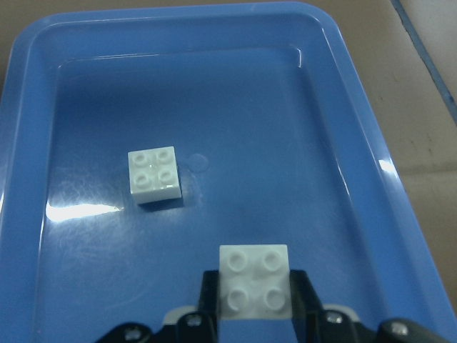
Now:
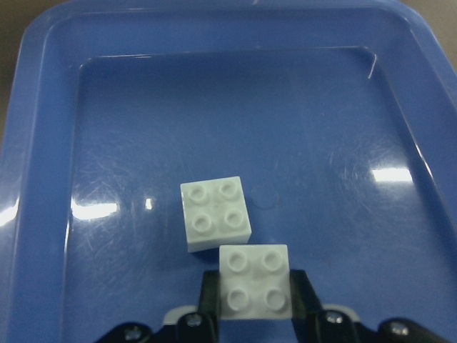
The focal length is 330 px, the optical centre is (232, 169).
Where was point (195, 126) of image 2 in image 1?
[147, 111]
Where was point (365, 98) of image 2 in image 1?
[287, 86]
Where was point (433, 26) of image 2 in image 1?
[356, 24]
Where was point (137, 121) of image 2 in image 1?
[102, 108]
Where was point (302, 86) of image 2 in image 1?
[236, 77]
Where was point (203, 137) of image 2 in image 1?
[153, 119]
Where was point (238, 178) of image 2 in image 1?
[172, 147]
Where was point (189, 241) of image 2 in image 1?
[132, 193]
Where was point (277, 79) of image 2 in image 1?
[216, 73]
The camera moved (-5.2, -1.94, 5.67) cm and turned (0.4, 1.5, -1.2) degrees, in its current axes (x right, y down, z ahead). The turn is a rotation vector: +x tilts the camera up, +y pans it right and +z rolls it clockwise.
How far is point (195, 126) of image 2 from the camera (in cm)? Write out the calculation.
In image 1: (147, 111)
Lens distortion: small
Without the rotation = (147, 111) rotated by (-0.4, -1.5, 1.2) degrees = (139, 111)
Parallax in x = 139 - 195 = -56 px
Pixels from centre = 139 - 232 = -93 px
Depth = (focal length * move right - pixels from centre * move ahead) / parallax = (330 * (-5.2) - (-93) * 5.67) / (-56) = (-1716 - (-527.31)) / (-56) = -1188.69 / (-56) = 21.2 cm
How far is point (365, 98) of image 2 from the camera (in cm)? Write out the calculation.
In image 1: (287, 86)
Lens distortion: small
Without the rotation = (287, 86) rotated by (-0.4, -1.5, 1.2) degrees = (280, 90)
Parallax in x = 280 - 365 = -85 px
Pixels from centre = 280 - 232 = 48 px
Depth = (focal length * move right - pixels from centre * move ahead) / parallax = (330 * (-5.2) - 48 * 5.67) / (-85) = (-1716 - 272.16) / (-85) = -1988.16 / (-85) = 23.4 cm
